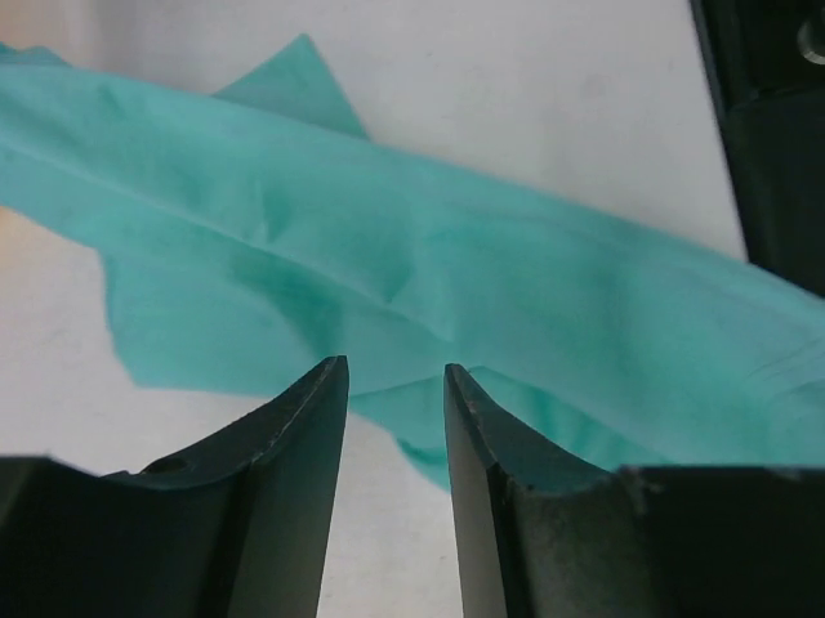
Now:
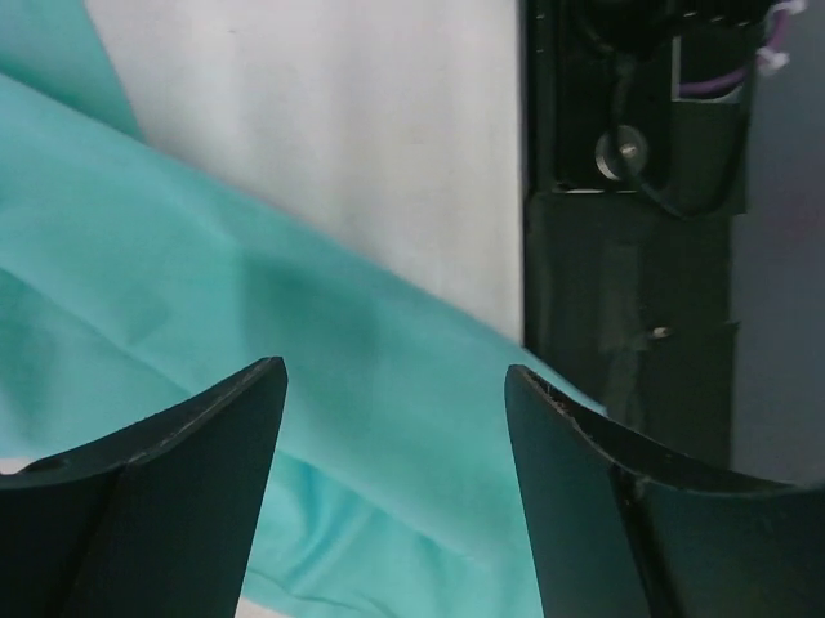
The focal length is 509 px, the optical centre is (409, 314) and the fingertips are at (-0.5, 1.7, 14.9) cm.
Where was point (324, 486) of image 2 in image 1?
[561, 413]
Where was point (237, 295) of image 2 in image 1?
[462, 248]
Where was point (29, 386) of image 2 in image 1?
[324, 342]
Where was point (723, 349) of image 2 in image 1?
out of view
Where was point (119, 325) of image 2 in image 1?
[377, 288]
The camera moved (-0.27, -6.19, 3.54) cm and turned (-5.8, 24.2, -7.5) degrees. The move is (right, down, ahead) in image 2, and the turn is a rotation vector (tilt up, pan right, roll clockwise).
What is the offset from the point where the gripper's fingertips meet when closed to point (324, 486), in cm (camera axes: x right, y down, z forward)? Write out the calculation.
Same point in image 1: (561, 413)
Lens distortion: small
Corrected for the turn = (561, 413) rotated by (5.8, -24.2, 7.5) degrees = (331, 362)
Shift in y = 362 - 486 = -124 px
Pixels from centre = 362 - 314 = 48 px
Depth = (focal length * move down - pixels from centre * move ahead) / shift = (509 * (-6.19) - 48 * 3.54) / (-124) = (-3150.71 - 169.92) / (-124) = -3320.63 / (-124) = 26.8 cm
Right of the camera = (x - centre x) * depth / focal length = (324 - 409) * 26.8 / 509 = -4.5 cm
Down from the camera = (y - centre y) * depth / focal length = (486 - 314) * 26.8 / 509 = 9.1 cm
From the fingertips = (right, down, depth) - fingertips = (-4.5, 9.1, 26.8) - (-0.5, 1.7, 14.9) = (-4.0, 7.4, 11.9) cm
Would the fingertips close on that exact spot? no
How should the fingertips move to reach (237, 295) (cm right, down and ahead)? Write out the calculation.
Same point in image 1: (462, 248)
Lens distortion: small
Corrected for the turn = (462, 248) rotated by (5.8, -24.2, 7.5) degrees = (253, 183)
Shift in y = 183 - 295 = -112 px
Pixels from centre = 183 - 314 = -131 px
Depth = (focal length * move down - pixels from centre * move ahead) / shift = (509 * (-6.19) - (-131) * 3.54) / (-112) = (-3150.71 - (-463.74)) / (-112) = -2686.97 / (-112) = 24.0 cm
Right of the camera = (x - centre x) * depth / focal length = (237 - 409) * 24.0 / 509 = -8.1 cm
Down from the camera = (y - centre y) * depth / focal length = (295 - 314) * 24.0 / 509 = -0.9 cm
From the fingertips = (right, down, depth) - fingertips = (-8.1, -0.9, 24.0) - (-0.5, 1.7, 14.9) = (-7.6, -2.6, 9.1) cm
Would the fingertips close on that exact spot? no
